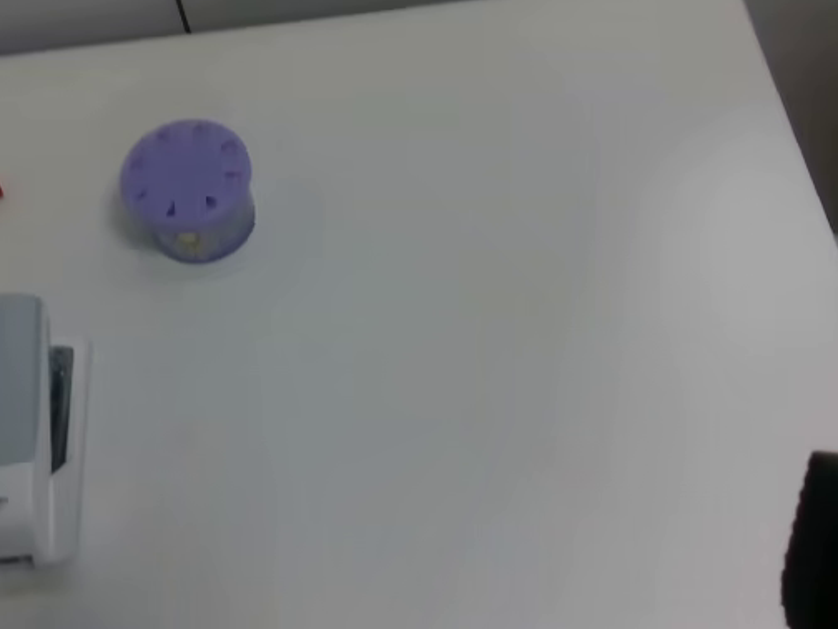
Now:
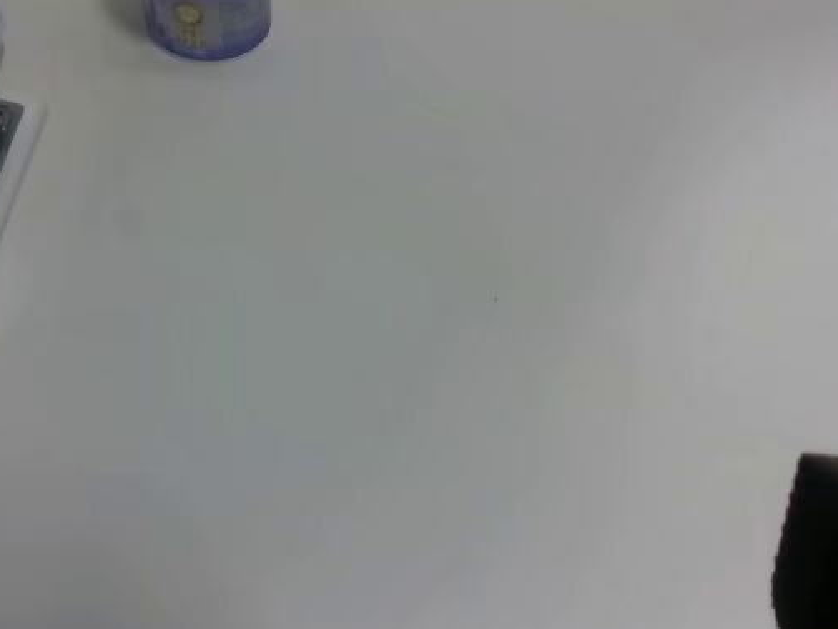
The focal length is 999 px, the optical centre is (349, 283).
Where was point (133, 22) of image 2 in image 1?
[140, 237]
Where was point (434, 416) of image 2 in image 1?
[460, 554]
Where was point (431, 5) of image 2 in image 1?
[386, 157]
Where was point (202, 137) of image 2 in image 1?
[221, 335]
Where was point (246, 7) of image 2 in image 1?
[234, 218]
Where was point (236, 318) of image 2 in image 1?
[285, 500]
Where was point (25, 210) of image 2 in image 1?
[95, 439]
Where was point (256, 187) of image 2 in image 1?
[276, 372]
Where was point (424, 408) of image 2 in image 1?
[451, 548]
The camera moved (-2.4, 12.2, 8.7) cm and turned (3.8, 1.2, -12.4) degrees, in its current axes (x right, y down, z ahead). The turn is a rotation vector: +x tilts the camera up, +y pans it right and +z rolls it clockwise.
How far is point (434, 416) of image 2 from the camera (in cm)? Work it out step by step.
Match in image 1: (460, 554)
Lens distortion: small
With the camera's turn undone = (460, 554) rotated by (-3.8, -1.2, 12.4) degrees = (372, 641)
Disparity in y = 641 - 416 = 225 px
Pixels from centre = 641 - 283 = 358 px
Depth = (focal length × move down - pixels from centre × move ahead) / disparity = (999 × 12.2 - 358 × 8.7) / 225 = (12187.8 - 3114.6) / 225 = 9073.2 / 225 = 40.3 cm
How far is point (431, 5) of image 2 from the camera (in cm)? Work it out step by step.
Match in image 1: (386, 157)
Lens distortion: small
With the camera's turn undone = (386, 157) rotated by (-3.8, -1.2, 12.4) degrees = (384, 232)
Disparity in y = 232 - 5 = 227 px
Pixels from centre = 232 - 283 = -51 px
Depth = (focal length × move down - pixels from centre × move ahead) / disparity = (999 × 12.2 - (-51) × 8.7) / 227 = (12187.8 - (-443.7)) / 227 = 12631.5 / 227 = 55.6 cm
